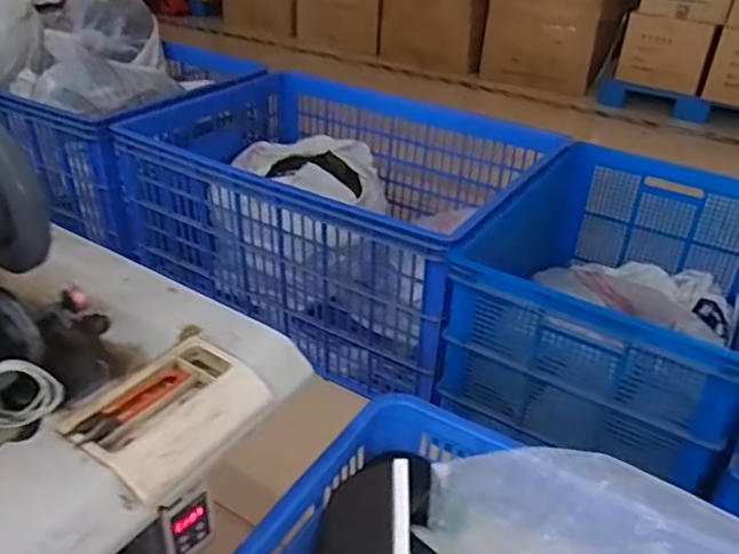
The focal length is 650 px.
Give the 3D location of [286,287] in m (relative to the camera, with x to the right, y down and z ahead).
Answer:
(-0.206, 0.027, 1.610)

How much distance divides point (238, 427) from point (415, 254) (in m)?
0.841

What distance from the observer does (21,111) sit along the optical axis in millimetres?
2159

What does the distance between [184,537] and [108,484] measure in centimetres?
13.9

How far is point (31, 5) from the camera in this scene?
229.9 centimetres

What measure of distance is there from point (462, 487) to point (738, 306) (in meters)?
1.210

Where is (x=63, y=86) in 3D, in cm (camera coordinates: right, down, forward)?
(-92.8, -57.8, 196.3)

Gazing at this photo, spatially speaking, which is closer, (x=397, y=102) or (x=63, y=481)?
(x=63, y=481)

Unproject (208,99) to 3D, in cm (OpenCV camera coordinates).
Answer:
(-50.1, -55.4, 201.6)

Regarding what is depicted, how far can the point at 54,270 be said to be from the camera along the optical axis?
0.693 meters

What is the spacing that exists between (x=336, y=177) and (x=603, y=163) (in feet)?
2.495

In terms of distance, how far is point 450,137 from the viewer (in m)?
2.122

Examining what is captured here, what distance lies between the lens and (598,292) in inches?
61.83

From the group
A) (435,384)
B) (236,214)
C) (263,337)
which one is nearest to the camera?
(263,337)

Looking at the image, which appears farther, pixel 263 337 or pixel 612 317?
pixel 612 317

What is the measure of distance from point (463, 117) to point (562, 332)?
3.503 feet

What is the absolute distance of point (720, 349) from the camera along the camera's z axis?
42.34 inches

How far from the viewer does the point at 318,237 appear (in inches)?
58.92

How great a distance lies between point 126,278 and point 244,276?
97.6 cm

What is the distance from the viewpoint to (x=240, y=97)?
2146mm

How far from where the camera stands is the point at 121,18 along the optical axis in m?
2.370

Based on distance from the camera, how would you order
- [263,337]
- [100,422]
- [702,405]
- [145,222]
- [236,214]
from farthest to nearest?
1. [145,222]
2. [236,214]
3. [702,405]
4. [263,337]
5. [100,422]

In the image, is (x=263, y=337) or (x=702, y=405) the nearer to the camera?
(x=263, y=337)
